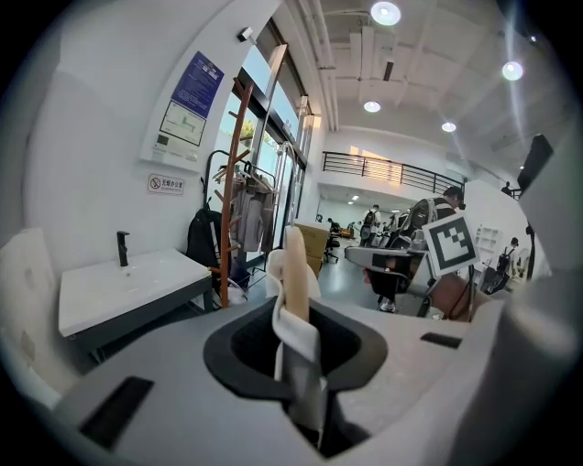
In this picture, how far from the camera is the point at [173, 200]? -> 0.73 metres
What's the camera's distance to the point at [410, 189]? -> 4.16 metres
Determine whether the point at [381, 250] is positioned farther from the camera than the point at [256, 189]. -> no
Who's closer to the camera, the point at [256, 125] or the point at [321, 237]? -> the point at [321, 237]
How much distance separates the camera from the point at [278, 130]? -> 2.08 metres
